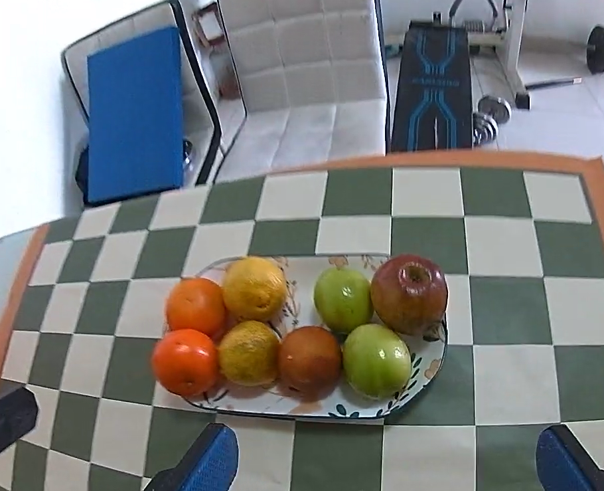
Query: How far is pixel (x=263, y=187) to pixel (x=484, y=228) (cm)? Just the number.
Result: 27.1
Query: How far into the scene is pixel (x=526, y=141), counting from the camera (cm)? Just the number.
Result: 143.3
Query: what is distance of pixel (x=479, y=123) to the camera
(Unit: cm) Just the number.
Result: 139.0
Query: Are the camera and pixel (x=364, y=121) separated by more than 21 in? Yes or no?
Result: yes
